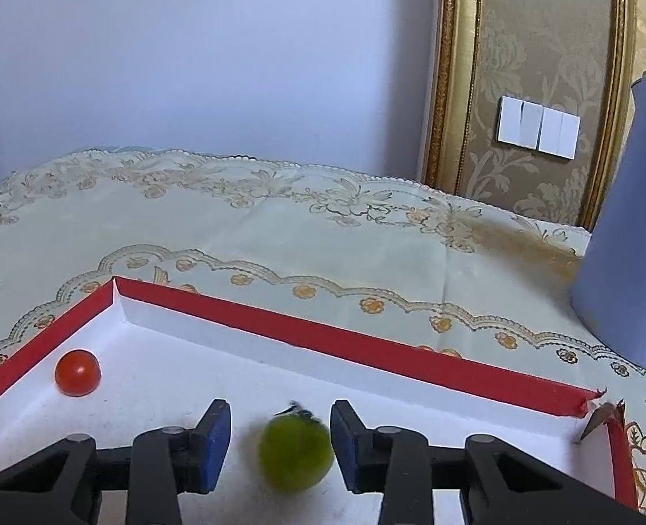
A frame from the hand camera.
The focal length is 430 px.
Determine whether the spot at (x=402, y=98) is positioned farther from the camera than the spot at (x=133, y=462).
Yes.

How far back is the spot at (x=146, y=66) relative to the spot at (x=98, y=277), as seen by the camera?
Approx. 20.7 inches.

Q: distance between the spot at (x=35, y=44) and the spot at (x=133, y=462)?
Approx. 47.1 inches.

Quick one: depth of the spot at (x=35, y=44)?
Approx. 32.3 inches.

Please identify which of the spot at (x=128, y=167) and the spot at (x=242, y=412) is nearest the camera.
The spot at (x=242, y=412).

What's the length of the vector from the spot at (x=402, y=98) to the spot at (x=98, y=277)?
Approx. 28.3 inches.

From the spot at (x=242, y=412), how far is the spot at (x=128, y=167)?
Approx. 20.1 inches.

